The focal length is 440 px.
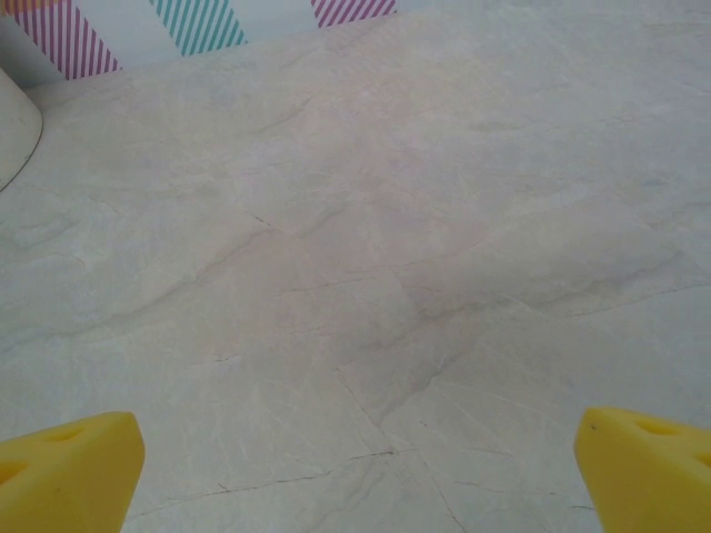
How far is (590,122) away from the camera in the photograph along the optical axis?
1.031 ft

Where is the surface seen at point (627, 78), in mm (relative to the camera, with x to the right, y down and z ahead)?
(210, -144, 327)

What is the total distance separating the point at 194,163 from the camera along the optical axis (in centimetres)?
40.2

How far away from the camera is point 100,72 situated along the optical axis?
55.0 centimetres

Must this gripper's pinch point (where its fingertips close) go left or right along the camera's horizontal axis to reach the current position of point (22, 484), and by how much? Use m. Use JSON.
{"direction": "left", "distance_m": 0.049}

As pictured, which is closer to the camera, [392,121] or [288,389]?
[288,389]

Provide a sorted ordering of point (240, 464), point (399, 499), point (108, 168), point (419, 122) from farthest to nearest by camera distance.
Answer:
1. point (108, 168)
2. point (419, 122)
3. point (240, 464)
4. point (399, 499)

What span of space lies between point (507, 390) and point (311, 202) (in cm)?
19.6

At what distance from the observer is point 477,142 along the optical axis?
331 mm

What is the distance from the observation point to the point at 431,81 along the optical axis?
38.0 cm

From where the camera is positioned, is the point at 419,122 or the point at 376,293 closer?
the point at 376,293

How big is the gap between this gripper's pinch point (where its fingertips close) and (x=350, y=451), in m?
0.162

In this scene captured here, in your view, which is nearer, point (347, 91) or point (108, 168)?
point (347, 91)

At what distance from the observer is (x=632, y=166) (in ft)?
0.944

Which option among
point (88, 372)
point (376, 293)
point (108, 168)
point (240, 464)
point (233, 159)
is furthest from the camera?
point (108, 168)

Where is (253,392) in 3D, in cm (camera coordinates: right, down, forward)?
(-6.0, 7.8, 27.2)

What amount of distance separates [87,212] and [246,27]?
269 mm

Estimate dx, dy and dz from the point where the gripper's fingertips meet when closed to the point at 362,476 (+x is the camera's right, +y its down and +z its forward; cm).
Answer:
(0.5, 7.7, 13.9)

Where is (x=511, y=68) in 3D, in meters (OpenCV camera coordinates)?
(0.135, -0.168, 0.363)

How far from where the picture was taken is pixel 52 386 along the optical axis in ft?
1.025

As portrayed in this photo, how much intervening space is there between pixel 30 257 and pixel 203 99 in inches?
8.83

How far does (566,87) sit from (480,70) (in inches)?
2.84

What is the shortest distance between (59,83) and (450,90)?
502 mm

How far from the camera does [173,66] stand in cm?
50.4

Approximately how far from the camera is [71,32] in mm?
511

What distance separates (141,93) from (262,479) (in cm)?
44.3

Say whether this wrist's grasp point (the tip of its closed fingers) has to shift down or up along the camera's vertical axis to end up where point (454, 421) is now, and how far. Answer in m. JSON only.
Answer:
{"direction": "down", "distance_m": 0.048}
